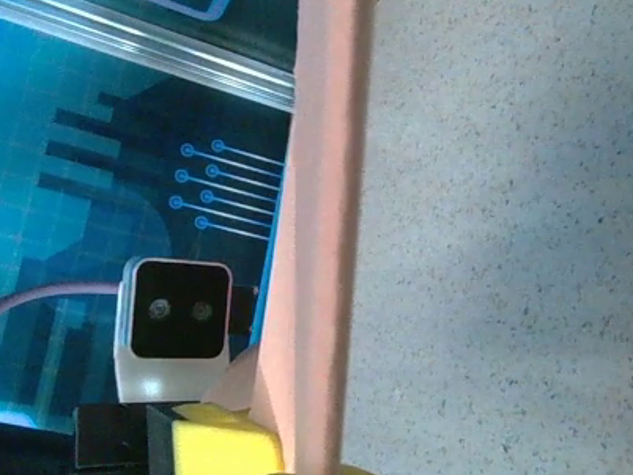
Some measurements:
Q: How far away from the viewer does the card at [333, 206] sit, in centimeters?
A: The card at [333, 206] sits about 5.7 cm away.
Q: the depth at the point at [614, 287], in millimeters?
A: Roughly 285 mm.
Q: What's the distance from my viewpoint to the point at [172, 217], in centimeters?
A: The depth is 82.3 cm.
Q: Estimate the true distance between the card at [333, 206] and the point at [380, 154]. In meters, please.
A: Straight line: 0.517 m.
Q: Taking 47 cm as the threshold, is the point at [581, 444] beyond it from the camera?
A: no
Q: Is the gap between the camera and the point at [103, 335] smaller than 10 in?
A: no
